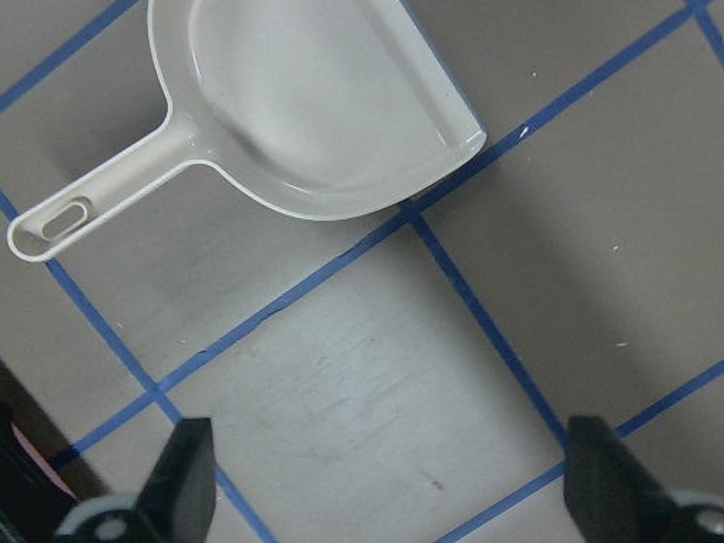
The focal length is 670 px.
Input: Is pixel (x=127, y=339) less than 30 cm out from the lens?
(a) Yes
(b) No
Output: b
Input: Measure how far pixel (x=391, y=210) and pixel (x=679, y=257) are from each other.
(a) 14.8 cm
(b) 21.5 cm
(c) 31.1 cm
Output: b
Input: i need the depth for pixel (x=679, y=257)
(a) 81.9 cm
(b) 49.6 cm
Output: b
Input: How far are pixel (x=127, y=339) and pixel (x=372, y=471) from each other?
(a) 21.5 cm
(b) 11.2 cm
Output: a
